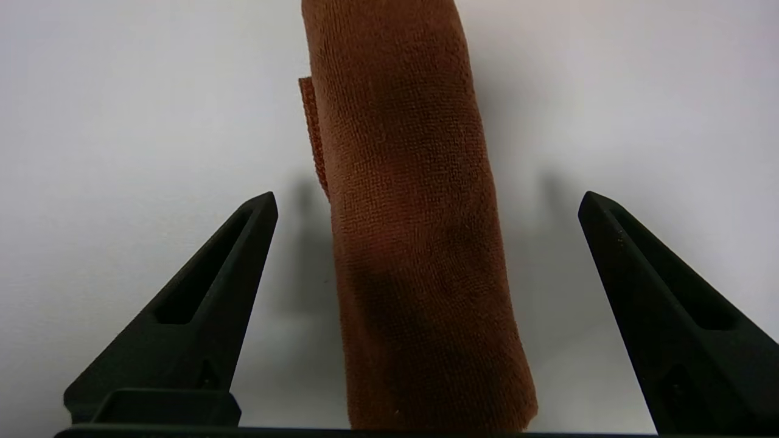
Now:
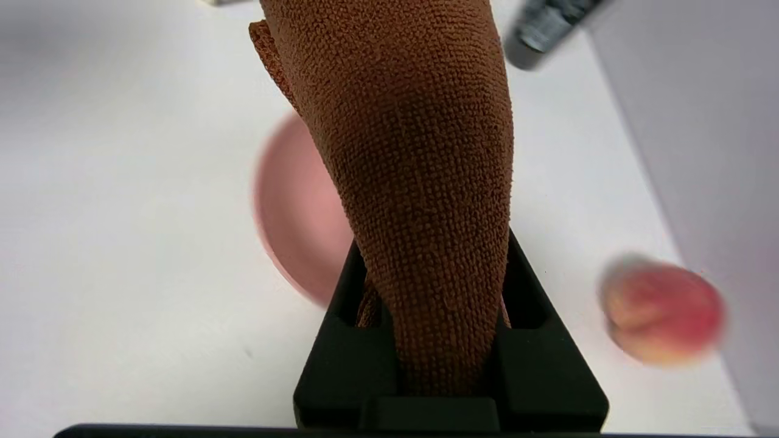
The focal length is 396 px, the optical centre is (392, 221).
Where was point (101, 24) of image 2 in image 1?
out of view
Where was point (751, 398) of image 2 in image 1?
out of view
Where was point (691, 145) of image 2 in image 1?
out of view
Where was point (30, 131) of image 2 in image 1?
out of view
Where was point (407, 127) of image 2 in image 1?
moved
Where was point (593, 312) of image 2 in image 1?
out of view
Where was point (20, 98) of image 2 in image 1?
out of view
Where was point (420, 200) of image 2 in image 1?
moved
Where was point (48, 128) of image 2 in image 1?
out of view
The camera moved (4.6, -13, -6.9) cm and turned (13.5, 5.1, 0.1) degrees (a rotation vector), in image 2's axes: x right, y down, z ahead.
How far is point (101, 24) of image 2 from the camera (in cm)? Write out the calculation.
In image 1: out of view, so can't triangulate
Depth by eye: about 30.4 cm
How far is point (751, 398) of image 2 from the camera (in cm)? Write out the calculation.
In image 1: out of view, so can't triangulate
Depth by eye: about 33.4 cm
